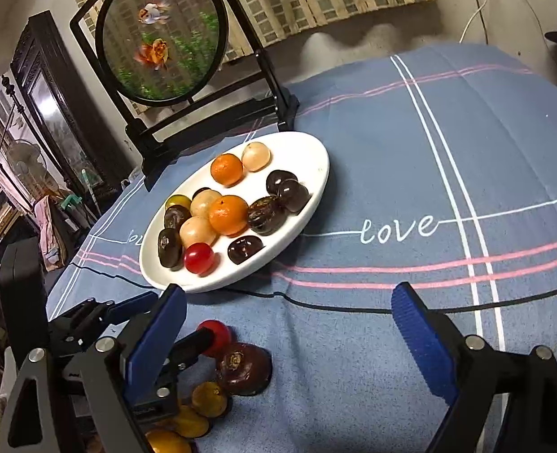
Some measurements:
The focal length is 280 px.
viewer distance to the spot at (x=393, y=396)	12.8 cm
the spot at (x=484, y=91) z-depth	25.5 cm
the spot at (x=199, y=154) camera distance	55.9 cm
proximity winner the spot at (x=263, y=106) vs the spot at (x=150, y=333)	The spot at (x=150, y=333)
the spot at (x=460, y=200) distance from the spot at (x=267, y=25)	91.7 cm
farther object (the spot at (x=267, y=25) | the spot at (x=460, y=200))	The spot at (x=267, y=25)
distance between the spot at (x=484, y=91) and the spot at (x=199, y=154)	53.7 cm
